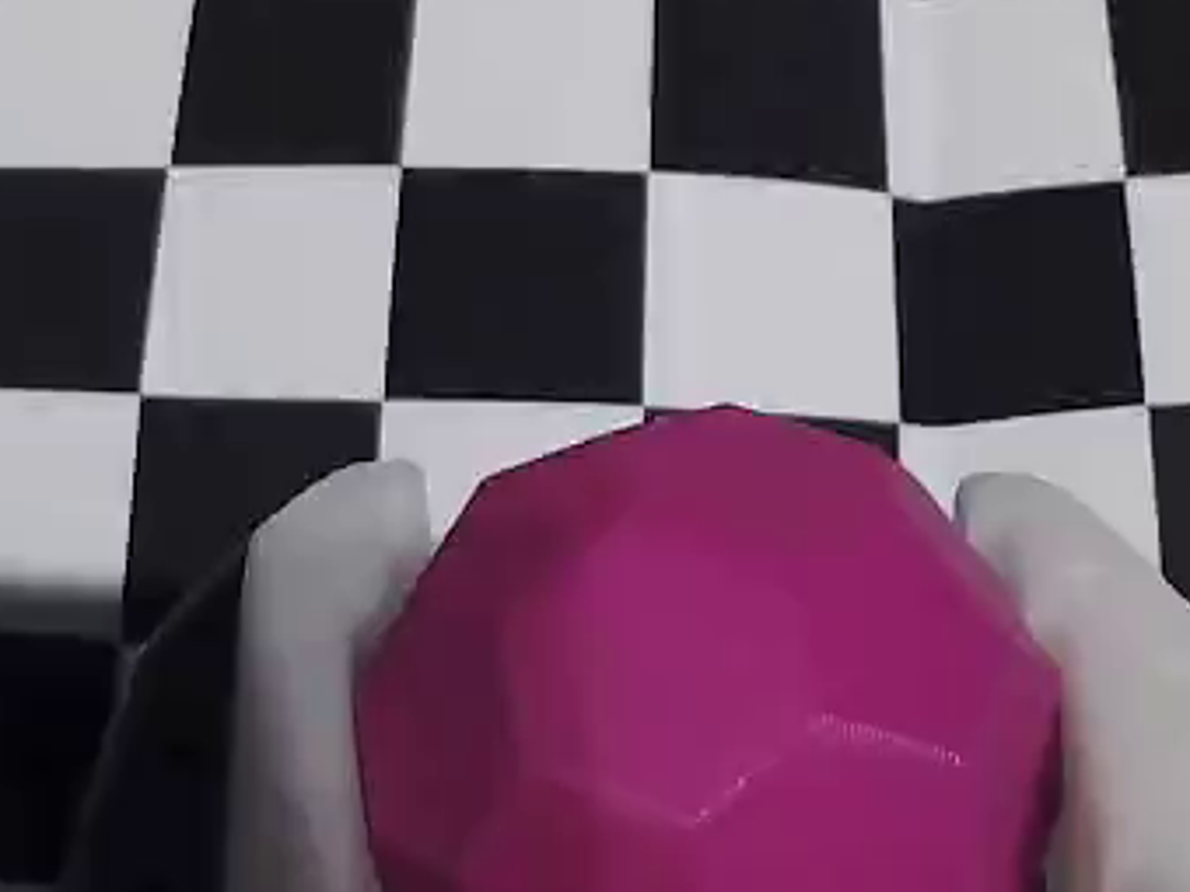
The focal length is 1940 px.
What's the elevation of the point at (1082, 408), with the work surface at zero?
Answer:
The point at (1082, 408) is 0in above the work surface.
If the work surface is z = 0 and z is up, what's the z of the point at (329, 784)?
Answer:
Measured up from the work surface, the point at (329, 784) is at 2in.
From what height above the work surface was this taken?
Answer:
The camera is 5in above the work surface.
